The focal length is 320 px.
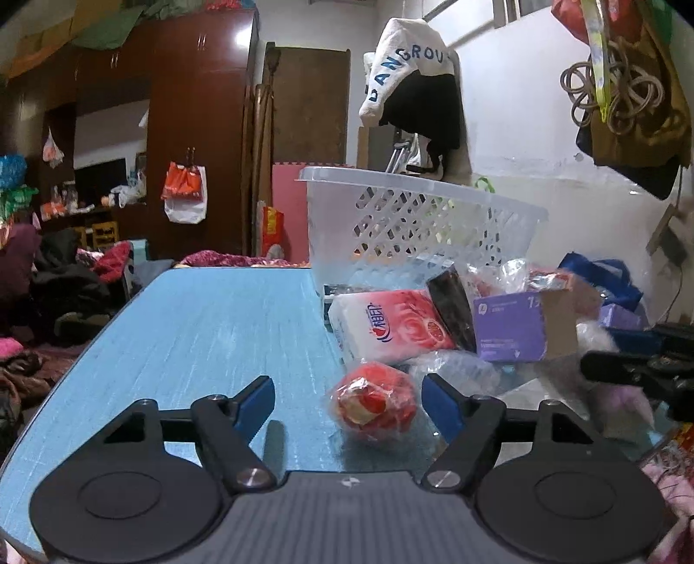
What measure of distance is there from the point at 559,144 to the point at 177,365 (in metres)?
1.095

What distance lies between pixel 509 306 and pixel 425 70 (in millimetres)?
1489

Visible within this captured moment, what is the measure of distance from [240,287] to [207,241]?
218.8 cm

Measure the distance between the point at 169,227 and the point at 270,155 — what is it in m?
1.025

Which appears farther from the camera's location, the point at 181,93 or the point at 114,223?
the point at 114,223

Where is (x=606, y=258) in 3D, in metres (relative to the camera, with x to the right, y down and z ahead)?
(0.689, -0.131, 0.653)

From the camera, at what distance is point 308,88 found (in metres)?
2.414

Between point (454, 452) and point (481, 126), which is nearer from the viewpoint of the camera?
point (454, 452)

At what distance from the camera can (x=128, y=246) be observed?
2.988ft

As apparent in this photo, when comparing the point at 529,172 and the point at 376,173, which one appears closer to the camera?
the point at 376,173

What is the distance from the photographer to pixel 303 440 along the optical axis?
14.9 cm

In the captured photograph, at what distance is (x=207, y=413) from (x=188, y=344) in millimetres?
152

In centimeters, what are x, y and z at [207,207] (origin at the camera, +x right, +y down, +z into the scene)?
(-104.1, -74.9, 216.9)

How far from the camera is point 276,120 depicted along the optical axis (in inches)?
97.02

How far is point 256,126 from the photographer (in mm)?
2300

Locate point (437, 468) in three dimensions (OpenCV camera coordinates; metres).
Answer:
(0.020, 0.036, 0.064)

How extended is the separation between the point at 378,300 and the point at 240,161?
7.591 ft

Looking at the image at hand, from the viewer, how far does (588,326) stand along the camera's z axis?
170 mm

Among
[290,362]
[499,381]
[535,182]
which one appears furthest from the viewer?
[535,182]

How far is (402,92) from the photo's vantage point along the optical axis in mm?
1126

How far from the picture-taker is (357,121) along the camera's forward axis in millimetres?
2641

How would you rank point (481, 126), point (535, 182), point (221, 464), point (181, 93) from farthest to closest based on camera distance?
1. point (181, 93)
2. point (481, 126)
3. point (535, 182)
4. point (221, 464)

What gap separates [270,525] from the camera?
46 mm
